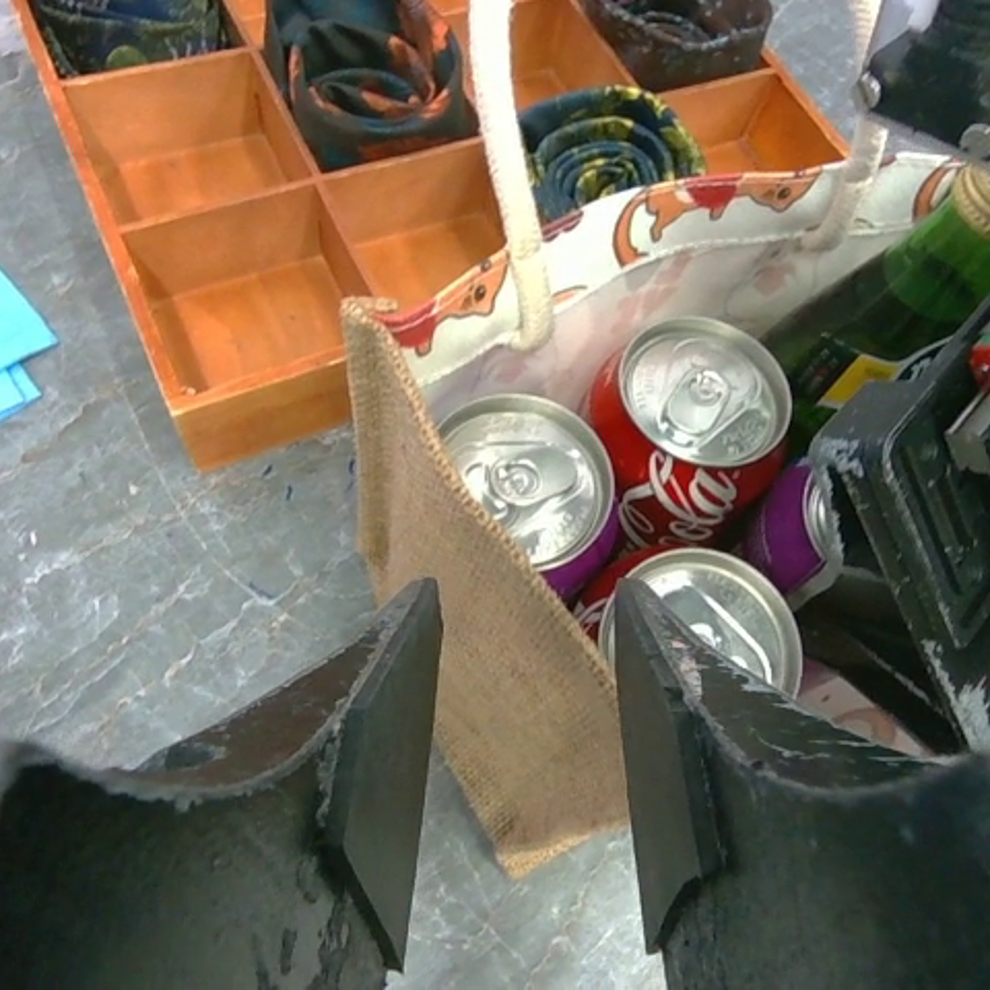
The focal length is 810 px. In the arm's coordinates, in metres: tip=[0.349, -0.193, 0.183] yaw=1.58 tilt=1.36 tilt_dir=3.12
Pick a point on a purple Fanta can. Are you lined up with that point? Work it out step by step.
Purple Fanta can: pixel (535, 465)
Going straight down, the gripper lands at: (482, 699)
Gap right in the picture ≈ 0.011 m
Gap up in the picture ≈ 0.057 m
Picture right, in the arm's axes = (cos(yaw), sin(yaw)) = (cos(1.58), sin(1.58)) = (-0.009, 1.000)
Picture up, in the arm's axes = (-sin(yaw), cos(yaw)) = (-1.000, -0.009)
Move = gap right × picture right + gap up × picture up = 0.011 × (-0.009, 1.000) + 0.057 × (-1.000, -0.009) = (-0.057, 0.010) m
New position = tip + move = (0.349, -0.193) + (-0.057, 0.010) = (0.292, -0.183) m
Distance to move = √((-0.057)² + 0.010²) = 0.058 m
Lined up (within 0.02 m)? 0.058 ≥ 0.02, so no
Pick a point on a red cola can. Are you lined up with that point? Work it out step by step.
Red cola can: pixel (685, 403)
Going straight down, the gripper lands at: (482, 699)
Gap right in the picture ≈ 0.056 m
Gap up in the picture ≈ 0.081 m
Picture right, in the arm's axes = (cos(yaw), sin(yaw)) = (cos(1.58), sin(1.58)) = (-0.009, 1.000)
Picture up, in the arm's axes = (-sin(yaw), cos(yaw)) = (-1.000, -0.009)
Move = gap right × picture right + gap up × picture up = 0.056 × (-0.009, 1.000) + 0.081 × (-1.000, -0.009) = (-0.082, 0.055) m
New position = tip + move = (0.349, -0.193) + (-0.082, 0.055) = (0.267, -0.138) m
Distance to move = √((-0.082)² + 0.055²) = 0.099 m
Lined up (within 0.02 m)? 0.099 ≥ 0.02, so no
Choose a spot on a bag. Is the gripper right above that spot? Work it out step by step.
Bag: pixel (733, 248)
Going straight down, the gripper lands at: (482, 699)
Gap right in the picture ≈ 0.074 m
Gap up in the picture ≈ 0.137 m
Picture right, in the arm's axes = (cos(yaw), sin(yaw)) = (cos(1.58), sin(1.58)) = (-0.009, 1.000)
Picture up, in the arm's axes = (-sin(yaw), cos(yaw)) = (-1.000, -0.009)
Move = gap right × picture right + gap up × picture up = 0.074 × (-0.009, 1.000) + 0.137 × (-1.000, -0.009) = (-0.138, 0.073) m
New position = tip + move = (0.349, -0.193) + (-0.138, 0.073) = (0.211, -0.120) m
Distance to move = √((-0.138)² + 0.073²) = 0.156 m
Lined up (within 0.02 m)? 0.156 ≥ 0.02, so no
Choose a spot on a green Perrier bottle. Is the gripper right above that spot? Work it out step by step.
Green Perrier bottle: pixel (879, 324)
Going straight down, the gripper lands at: (482, 699)
Gap right in the picture ≈ 0.111 m
Gap up in the picture ≈ 0.102 m
Picture right, in the arm's axes = (cos(yaw), sin(yaw)) = (cos(1.58), sin(1.58)) = (-0.009, 1.000)
Picture up, in the arm's axes = (-sin(yaw), cos(yaw)) = (-1.000, -0.009)
Move = gap right × picture right + gap up × picture up = 0.111 × (-0.009, 1.000) + 0.102 × (-1.000, -0.009) = (-0.103, 0.110) m
New position = tip + move = (0.349, -0.193) + (-0.103, 0.110) = (0.246, -0.083) m
Distance to move = √((-0.103)² + 0.110²) = 0.151 m
Lined up (within 0.02 m)? 0.151 ≥ 0.02, so no
